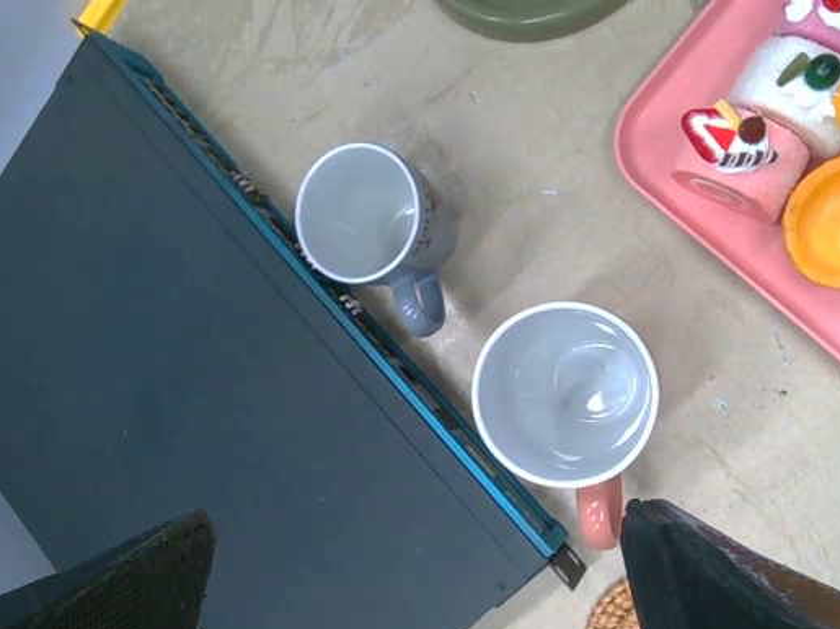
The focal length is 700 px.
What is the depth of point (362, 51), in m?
0.434
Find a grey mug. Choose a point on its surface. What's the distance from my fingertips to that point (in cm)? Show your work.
Where the fingertips would meet: at (428, 516), depth ~ 14.8 cm
Grey mug: at (362, 214), depth ~ 35.3 cm
Ahead = object depth - fingertip depth = 35.3 - 14.8 = 20.5 cm
Right of the fingertips ~ -4.4 cm
Down from the fingertips ~ -11.7 cm
Straight-line distance = sqrt(ahead**2 + right**2 + down**2) = sqrt(20.5**2 + (-4.4)**2 + (-11.7)**2) = 24.0 cm
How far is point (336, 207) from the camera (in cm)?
35.4
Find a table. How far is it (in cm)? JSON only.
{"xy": [806, 505], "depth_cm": 36.7}
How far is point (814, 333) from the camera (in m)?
0.352
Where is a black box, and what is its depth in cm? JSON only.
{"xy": [139, 426], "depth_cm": 45.7}
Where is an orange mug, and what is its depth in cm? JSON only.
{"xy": [565, 396], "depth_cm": 34.7}
